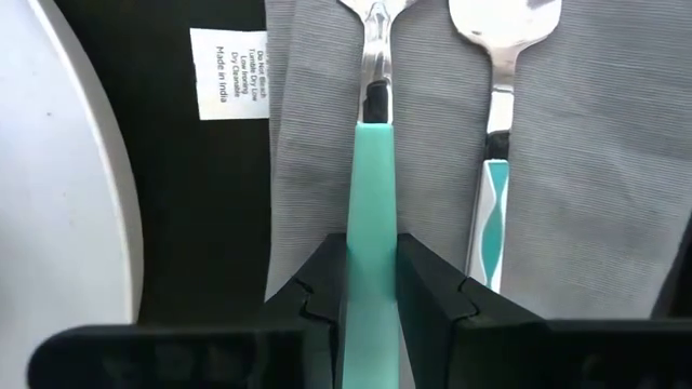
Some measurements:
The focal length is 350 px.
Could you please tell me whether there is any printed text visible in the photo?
Yes, there is printed text on a small tag.
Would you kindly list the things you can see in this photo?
I can see two utensils with metal heads, a grey cloth, a white care label, part of a round white dish, a dark surface and the black gripper fingers.
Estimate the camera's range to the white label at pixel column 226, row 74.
10.4 cm
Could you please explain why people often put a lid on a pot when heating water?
A lid keeps heat and steam in, so the water heats up faster and uses less energy.
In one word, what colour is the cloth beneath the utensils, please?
Grey
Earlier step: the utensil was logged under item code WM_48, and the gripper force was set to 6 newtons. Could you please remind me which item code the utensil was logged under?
Item code WM_48
